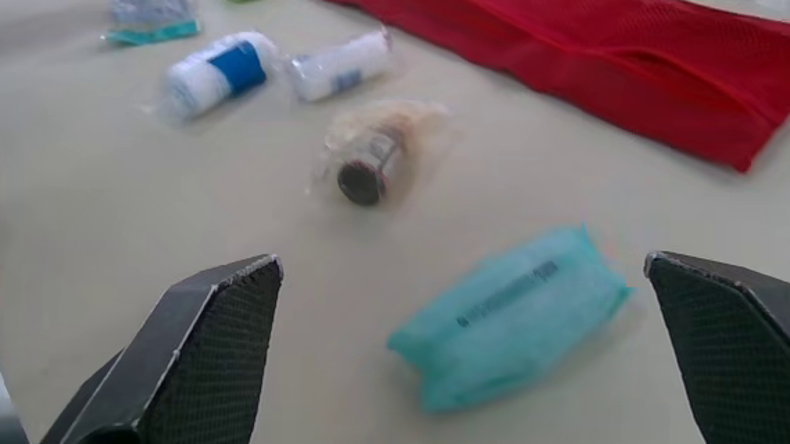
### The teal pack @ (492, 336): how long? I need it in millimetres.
Around 92 mm

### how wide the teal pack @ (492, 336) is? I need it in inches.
Around 2 in

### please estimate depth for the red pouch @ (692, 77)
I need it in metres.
Around 0.34 m

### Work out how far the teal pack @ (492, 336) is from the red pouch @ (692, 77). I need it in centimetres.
Around 24 cm

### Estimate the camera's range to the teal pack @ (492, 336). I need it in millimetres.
Around 205 mm

